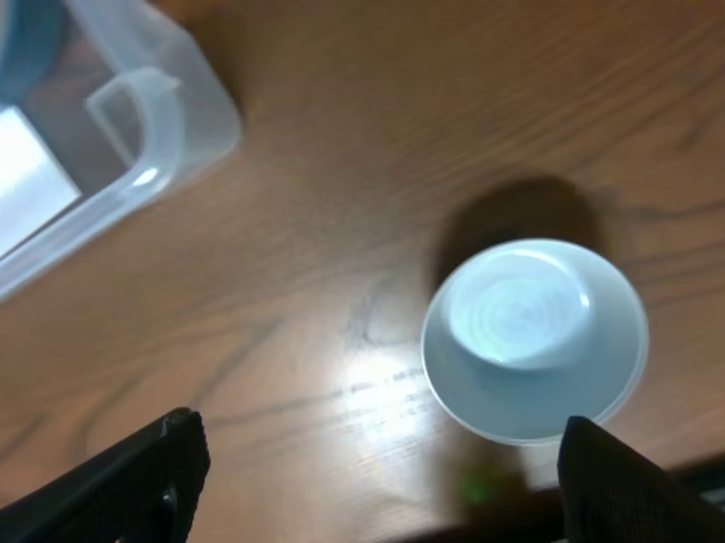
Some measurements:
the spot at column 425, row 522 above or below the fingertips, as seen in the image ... below
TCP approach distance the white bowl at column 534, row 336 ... 19.5cm
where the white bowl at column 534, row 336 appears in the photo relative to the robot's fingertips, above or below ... above
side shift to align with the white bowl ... right by 9.9cm
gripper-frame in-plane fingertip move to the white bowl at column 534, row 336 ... right by 9.9cm, down by 9.4cm
